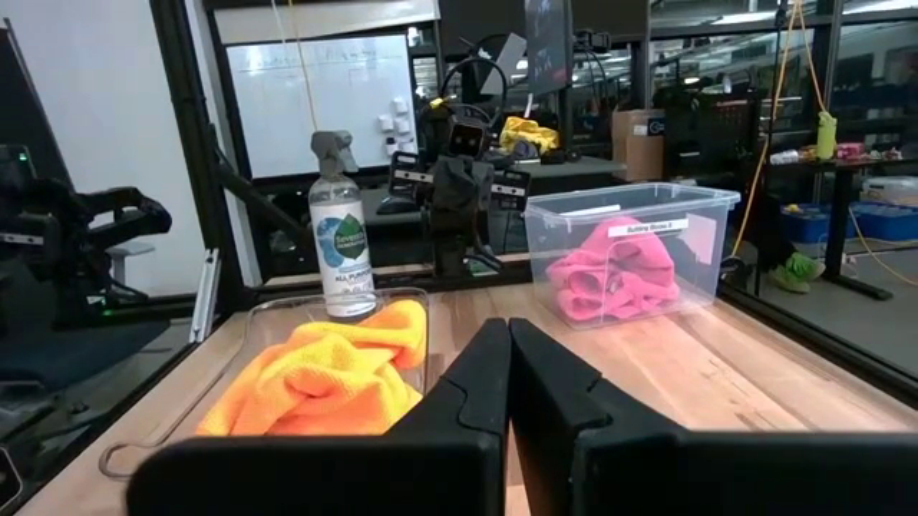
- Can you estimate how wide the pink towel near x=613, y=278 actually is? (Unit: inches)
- 5.5 in
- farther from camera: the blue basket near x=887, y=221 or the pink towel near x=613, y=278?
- The blue basket
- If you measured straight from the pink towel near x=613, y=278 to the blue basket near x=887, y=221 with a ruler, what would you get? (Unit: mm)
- 4110 mm
